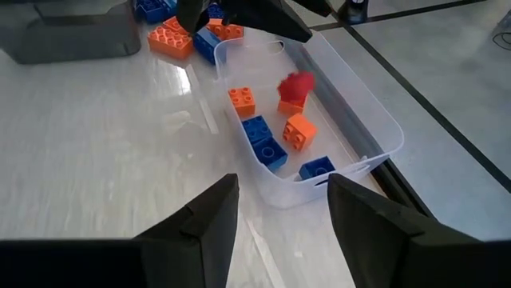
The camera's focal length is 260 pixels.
To reach the blue block located at (320,166), which vertical direction in the picture must the red block located at (300,81) travel?
a. up
b. down
-> b
Moving left or right — which one takes the gripper away from the blue block located at (320,166)?
a. left
b. right
-> a
In the photo, do the fingertips sit to the right or to the left of the red block located at (300,81)?
a. right
b. left
-> b
